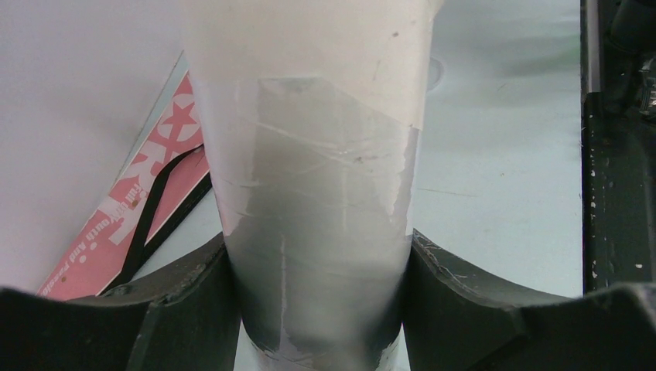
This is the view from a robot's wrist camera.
<question>How far from the camera would you say pixel <127, 114> is? [cm]</question>
<answer>63.7</answer>
<question>how far apart pixel <120, 276> and pixel <518, 255>
[cm]</question>
<answer>52.1</answer>
<question>Can you measure pixel <127, 114> to pixel <558, 130>? [cm]</question>
<answer>70.2</answer>
<question>distance camera pixel <558, 130>
[cm]</question>
<answer>35.6</answer>
<question>depth from camera for pixel <514, 353>
[cm]</question>
<answer>5.8</answer>
<question>At what distance from the camera does pixel <518, 255> appear? [cm]</question>
<answer>32.0</answer>
